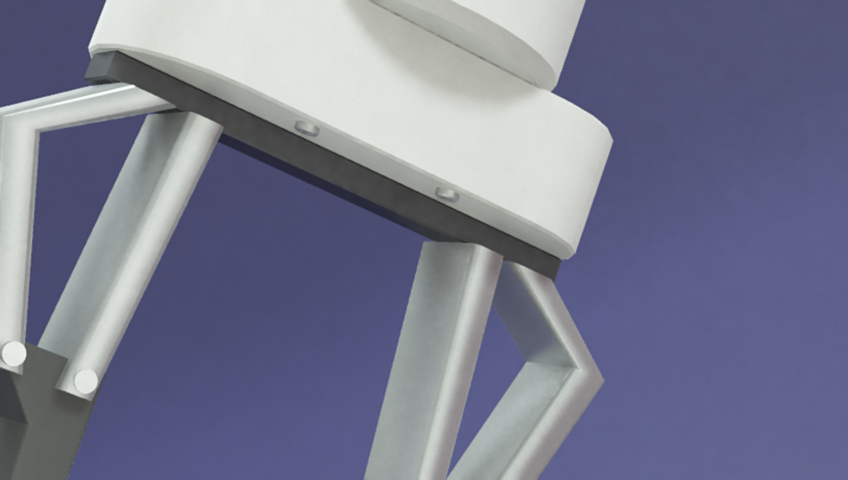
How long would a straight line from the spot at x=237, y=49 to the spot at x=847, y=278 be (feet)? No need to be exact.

4ft

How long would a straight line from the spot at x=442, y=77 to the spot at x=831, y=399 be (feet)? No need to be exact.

4ft

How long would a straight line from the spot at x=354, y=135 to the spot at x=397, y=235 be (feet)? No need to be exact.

4ft

